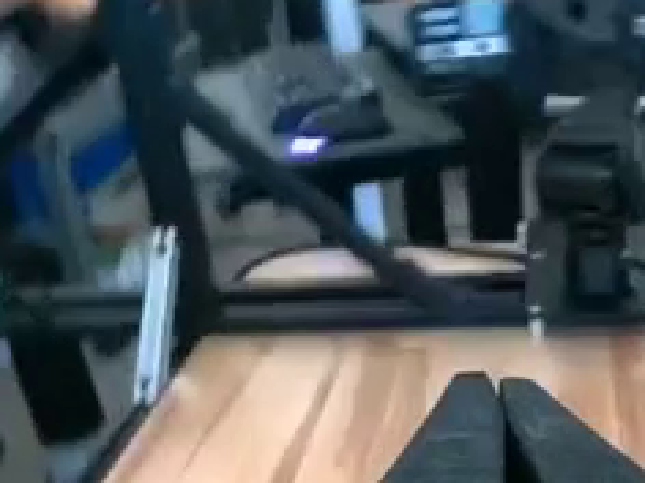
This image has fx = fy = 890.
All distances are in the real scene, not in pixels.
From pixel x=53, y=375 to pixel x=534, y=429 it is 833 mm.
The distance from the camera to pixel x=53, y=375 is 865 mm.
Of pixel x=523, y=25 and pixel x=184, y=135, the lower depth value goes to pixel x=523, y=25.
The distance from the camera to pixel x=181, y=388 exceeds that to pixel x=534, y=429 by 685 mm.
In terms of distance to the camera, between pixel x=588, y=165 and pixel x=173, y=189 the larger belongs to pixel x=173, y=189.
Straight-line distance, pixel x=173, y=189 to pixel x=588, y=165: 352 mm.
